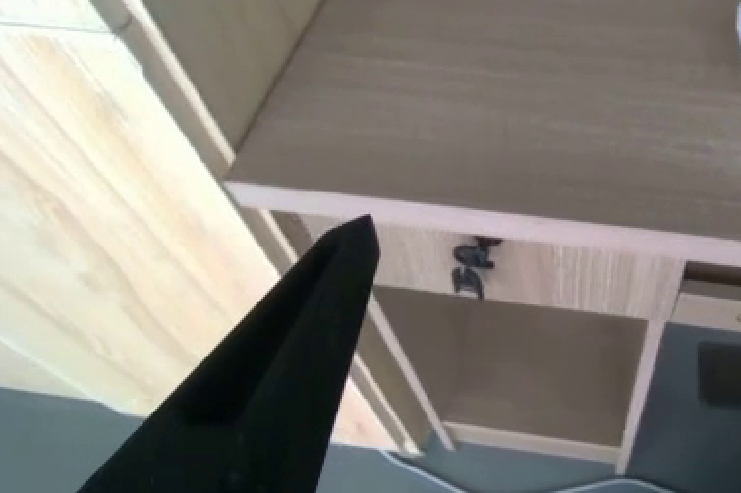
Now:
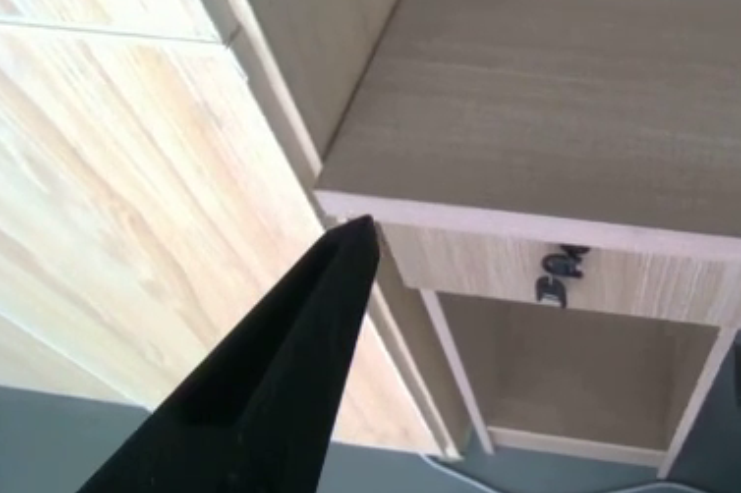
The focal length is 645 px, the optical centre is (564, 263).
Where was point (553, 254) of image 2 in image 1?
[463, 245]
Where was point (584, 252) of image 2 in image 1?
[496, 243]
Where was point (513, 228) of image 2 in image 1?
[427, 220]
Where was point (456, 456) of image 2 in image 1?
[416, 452]
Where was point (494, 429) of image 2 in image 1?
[451, 425]
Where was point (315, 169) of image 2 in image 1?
[228, 161]
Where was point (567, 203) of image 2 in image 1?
[470, 193]
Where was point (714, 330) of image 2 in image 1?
[643, 324]
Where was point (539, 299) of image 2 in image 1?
[457, 290]
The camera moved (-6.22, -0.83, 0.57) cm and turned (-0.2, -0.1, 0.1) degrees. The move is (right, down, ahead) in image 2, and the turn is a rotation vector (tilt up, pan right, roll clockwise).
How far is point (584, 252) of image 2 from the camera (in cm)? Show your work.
Same point in image 1: (496, 243)
Lens distortion: small
Without the rotation = (496, 243) rotated by (0.2, 0.1, -0.1) degrees = (497, 241)
Shift in x = 497 - 584 = -87 px
Pixels from centre = 497 - 564 = -67 px
Depth = (focal length * move right - pixels from centre * move ahead) / shift = (645 * (-6.22) - (-67) * 0.57) / (-87) = (-4011.9 - (-38.19)) / (-87) = -3973.71 / (-87) = 45.7 cm
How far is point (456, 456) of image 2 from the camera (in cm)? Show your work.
Same point in image 1: (416, 452)
Lens distortion: small
Without the rotation = (416, 452) rotated by (0.2, 0.1, -0.1) degrees = (418, 450)
Shift in x = 418 - 456 = -38 px
Pixels from centre = 418 - 564 = -146 px
Depth = (focal length * move right - pixels from centre * move ahead) / shift = (645 * (-6.22) - (-146) * 0.57) / (-38) = (-4011.9 - (-83.22)) / (-38) = -3928.68 / (-38) = 103.4 cm
